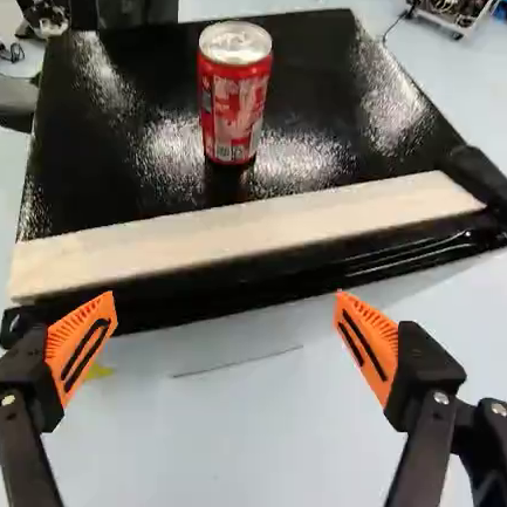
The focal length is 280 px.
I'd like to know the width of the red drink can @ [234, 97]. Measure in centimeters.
Somewhere near 5.5cm.
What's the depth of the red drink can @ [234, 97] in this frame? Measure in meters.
Around 0.216m.
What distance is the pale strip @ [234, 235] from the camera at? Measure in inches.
I'd estimate 9.7in.
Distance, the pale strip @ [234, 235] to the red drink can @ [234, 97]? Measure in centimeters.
Around 11.1cm.
